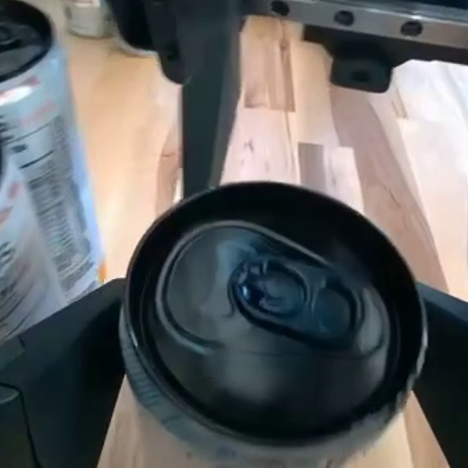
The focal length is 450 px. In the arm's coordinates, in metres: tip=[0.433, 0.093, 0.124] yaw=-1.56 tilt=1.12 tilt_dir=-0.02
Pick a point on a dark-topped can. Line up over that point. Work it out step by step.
Dark-topped can: pixel (272, 308)
Spot straight below the gripper: (267, 295)
Gap right in the image ≈ -0.003 m
Gap up in the image ≈ -0.016 m
Image right, in the arm's axes = (cos(yaw), sin(yaw)) = (cos(-1.56), sin(-1.56)) = (0.011, -1.000)
Image up, in the arm's axes = (-sin(yaw), cos(yaw)) = (1.000, 0.011)
Move = gap right × image right + gap up × image up = -0.003 × (0.011, -1.000) + (-0.016) × (1.000, 0.011) = (-0.016, 0.003) m
Goal = tip + move = (0.433, 0.093) + (-0.016, 0.003) = (0.417, 0.096) m
Length of the move = √((-0.016)² + 0.003²) = 0.016 m
Already lined up (within 0.02 m)? 0.016 < 0.02, so yes
